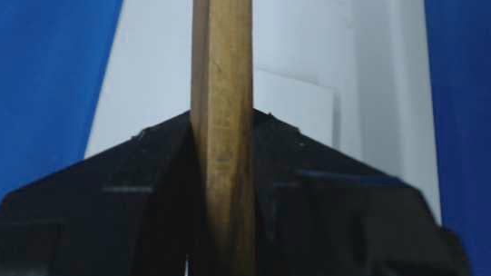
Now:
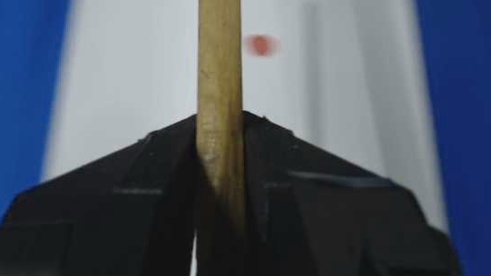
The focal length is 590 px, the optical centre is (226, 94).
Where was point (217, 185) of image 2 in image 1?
moved
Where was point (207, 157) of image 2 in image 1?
moved
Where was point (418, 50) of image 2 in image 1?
[436, 156]
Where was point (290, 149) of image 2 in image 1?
on the gripper
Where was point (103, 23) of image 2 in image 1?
[127, 84]
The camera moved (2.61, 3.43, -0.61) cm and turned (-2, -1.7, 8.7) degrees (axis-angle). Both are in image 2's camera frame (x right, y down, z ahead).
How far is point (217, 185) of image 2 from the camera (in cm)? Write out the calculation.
Same point in image 1: it moved, so can't triangulate
Estimated depth ≈ 11.8 cm
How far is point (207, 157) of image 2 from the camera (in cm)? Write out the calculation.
Same point in image 1: it moved, so can't triangulate
Estimated depth ≈ 11.9 cm
